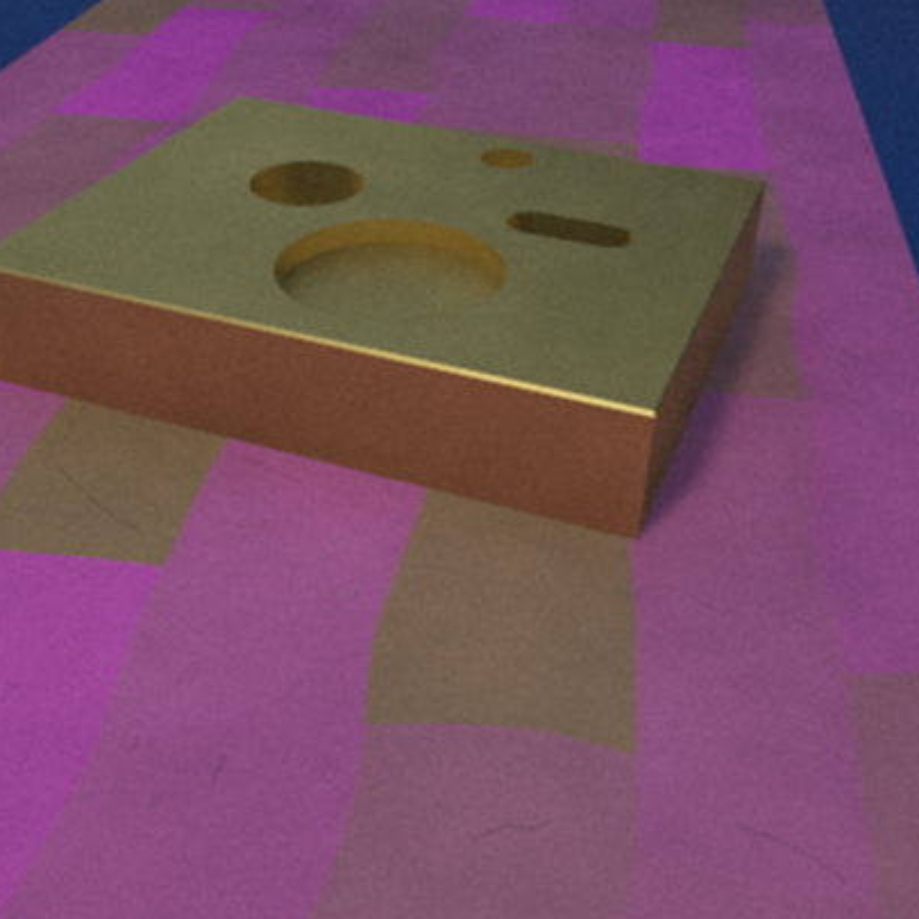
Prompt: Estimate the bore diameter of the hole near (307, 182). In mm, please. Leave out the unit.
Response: 28

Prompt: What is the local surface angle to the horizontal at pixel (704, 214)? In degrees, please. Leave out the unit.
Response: 0

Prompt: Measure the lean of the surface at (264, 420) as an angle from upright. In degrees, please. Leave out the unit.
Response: 0

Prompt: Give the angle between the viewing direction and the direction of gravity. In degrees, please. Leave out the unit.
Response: 55

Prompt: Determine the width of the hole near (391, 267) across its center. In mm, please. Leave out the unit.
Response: 50

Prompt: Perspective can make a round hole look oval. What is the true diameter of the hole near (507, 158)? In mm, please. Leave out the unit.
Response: 14

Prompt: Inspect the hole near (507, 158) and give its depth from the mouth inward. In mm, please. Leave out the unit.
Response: 5

